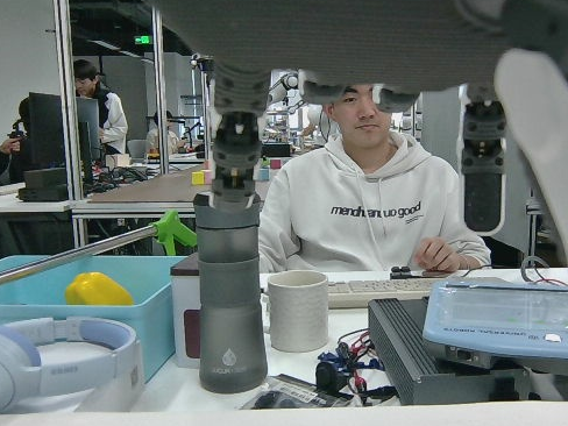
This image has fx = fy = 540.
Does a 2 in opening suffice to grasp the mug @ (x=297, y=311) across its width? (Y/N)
N
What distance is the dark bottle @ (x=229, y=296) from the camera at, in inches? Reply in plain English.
The camera is separated from the dark bottle @ (x=229, y=296) by 23.9 in.
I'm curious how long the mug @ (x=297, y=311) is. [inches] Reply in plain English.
Judging from the image, the mug @ (x=297, y=311) is about 4.7 in long.
